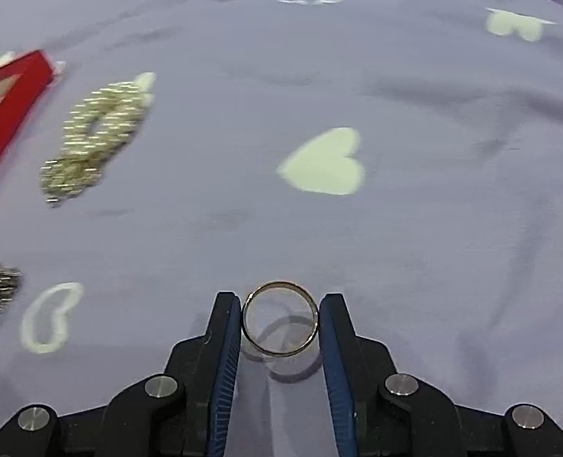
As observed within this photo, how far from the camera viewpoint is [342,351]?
0.096 meters

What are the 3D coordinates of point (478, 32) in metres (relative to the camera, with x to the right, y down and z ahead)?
(0.106, -0.102, 0.192)

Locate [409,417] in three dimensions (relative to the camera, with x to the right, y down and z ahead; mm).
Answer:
(24, 36, 73)

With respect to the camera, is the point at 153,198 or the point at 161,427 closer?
the point at 161,427

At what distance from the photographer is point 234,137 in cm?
20.6

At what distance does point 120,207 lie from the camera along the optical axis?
7.87 inches

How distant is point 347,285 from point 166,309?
0.226ft

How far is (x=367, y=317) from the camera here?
0.137 m

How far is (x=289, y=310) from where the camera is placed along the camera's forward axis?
147mm

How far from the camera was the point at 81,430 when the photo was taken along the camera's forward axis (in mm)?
73

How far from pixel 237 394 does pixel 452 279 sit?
0.265 ft

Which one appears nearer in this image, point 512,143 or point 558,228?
point 558,228

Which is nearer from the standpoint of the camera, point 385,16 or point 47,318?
point 47,318

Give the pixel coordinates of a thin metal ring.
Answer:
(281, 318)

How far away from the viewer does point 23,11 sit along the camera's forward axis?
0.402m

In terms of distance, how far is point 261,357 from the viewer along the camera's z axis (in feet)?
0.454

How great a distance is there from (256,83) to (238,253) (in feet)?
0.345

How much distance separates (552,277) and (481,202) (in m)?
0.043
